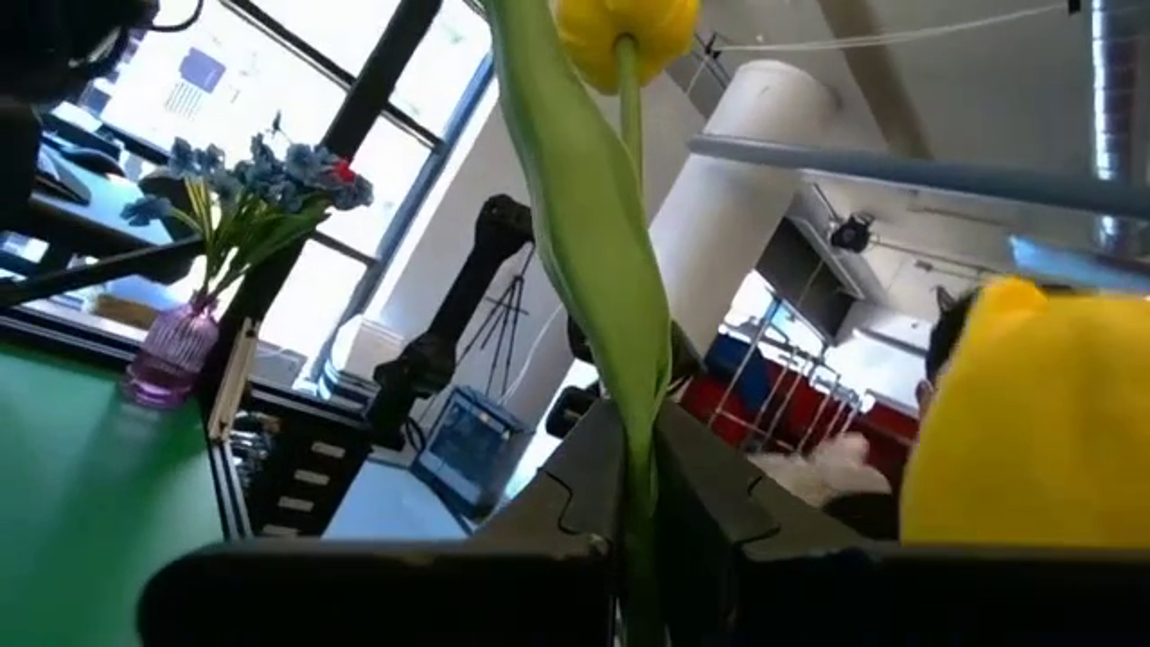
Operator: How much length does the small pink vase have? Answer in centimeters.
Robot: 13.1
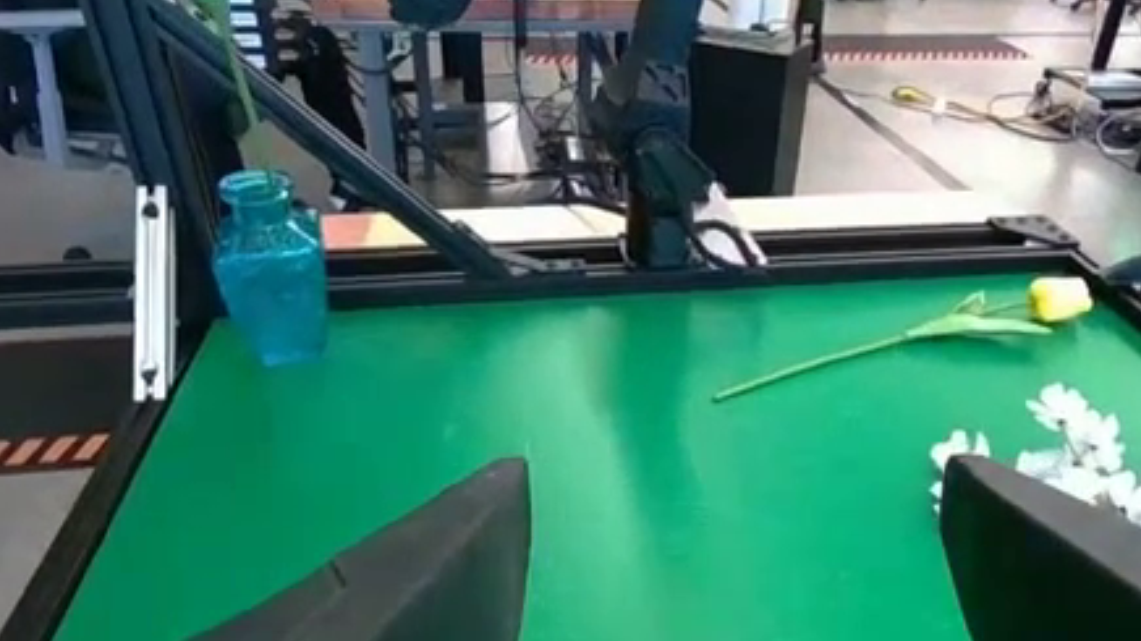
Operator: How much length does the blue-tinted vase @ (268,255) have? Answer in centimeters.
Robot: 13.3
